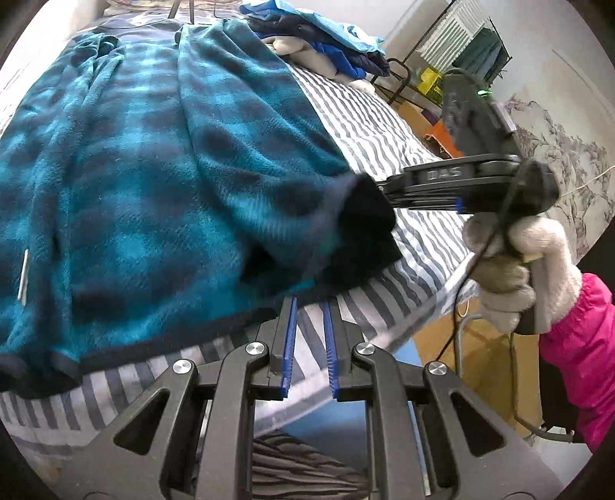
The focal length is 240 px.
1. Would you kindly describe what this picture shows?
A teal and dark plaid garment is laid out on a striped bed, with a gripper's dark jaws in the foreground and a person in a pink sleeve and pale glove holding another dark gripper device at the right.
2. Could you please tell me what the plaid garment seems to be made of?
Soft woven fabric
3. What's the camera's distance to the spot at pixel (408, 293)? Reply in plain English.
Around 198 mm.
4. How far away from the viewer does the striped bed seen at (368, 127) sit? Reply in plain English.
Its depth is about 357 mm.
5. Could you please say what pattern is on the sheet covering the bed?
The sheet has grey and white stripes.
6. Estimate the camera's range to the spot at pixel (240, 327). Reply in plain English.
Approximately 124 mm.
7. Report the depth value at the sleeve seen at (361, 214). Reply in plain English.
It's 170 mm away.
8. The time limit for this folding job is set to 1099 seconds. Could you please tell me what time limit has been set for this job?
The time limit is set to 1099 seconds.
